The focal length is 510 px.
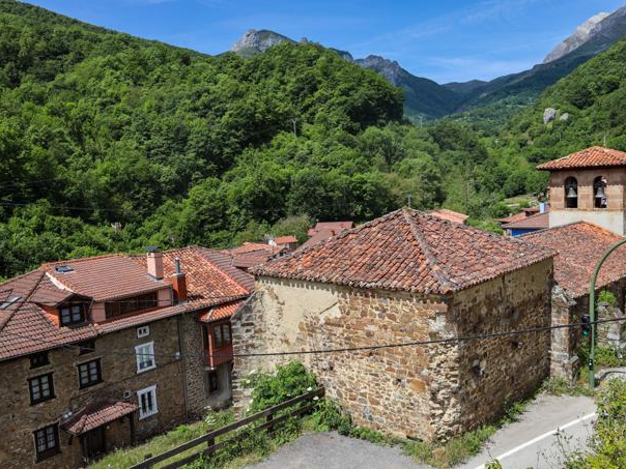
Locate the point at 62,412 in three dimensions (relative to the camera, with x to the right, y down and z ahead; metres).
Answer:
(-9.31, 6.63, 19.12)

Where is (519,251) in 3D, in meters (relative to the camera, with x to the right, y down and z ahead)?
(5.04, 0.40, 12.44)

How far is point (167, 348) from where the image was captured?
22648 millimetres

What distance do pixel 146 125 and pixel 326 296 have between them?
2253 inches

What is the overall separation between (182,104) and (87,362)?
53.8 m

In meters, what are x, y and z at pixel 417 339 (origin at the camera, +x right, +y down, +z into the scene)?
(2.04, 2.05, 10.03)

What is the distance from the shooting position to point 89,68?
71.1 meters

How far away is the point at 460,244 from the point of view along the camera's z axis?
11.8m

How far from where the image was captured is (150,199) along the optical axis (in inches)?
2228

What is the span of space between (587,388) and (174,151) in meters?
56.9

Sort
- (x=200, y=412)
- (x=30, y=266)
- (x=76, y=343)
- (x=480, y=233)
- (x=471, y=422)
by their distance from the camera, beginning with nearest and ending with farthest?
(x=471, y=422)
(x=480, y=233)
(x=76, y=343)
(x=200, y=412)
(x=30, y=266)

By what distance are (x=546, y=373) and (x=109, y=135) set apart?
5906 centimetres

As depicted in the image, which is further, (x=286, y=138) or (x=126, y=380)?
(x=286, y=138)

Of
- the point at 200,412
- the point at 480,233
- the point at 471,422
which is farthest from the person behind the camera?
the point at 200,412

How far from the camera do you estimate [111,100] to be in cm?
6596

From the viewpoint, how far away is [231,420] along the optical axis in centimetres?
1407

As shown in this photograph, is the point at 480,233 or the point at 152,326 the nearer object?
the point at 480,233

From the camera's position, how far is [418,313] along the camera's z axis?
1001 centimetres

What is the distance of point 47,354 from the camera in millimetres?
18611

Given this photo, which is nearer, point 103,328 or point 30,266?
point 103,328

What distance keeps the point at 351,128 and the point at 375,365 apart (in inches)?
2822

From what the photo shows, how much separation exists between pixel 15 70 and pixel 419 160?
56.5 meters

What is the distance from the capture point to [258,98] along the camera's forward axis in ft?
232
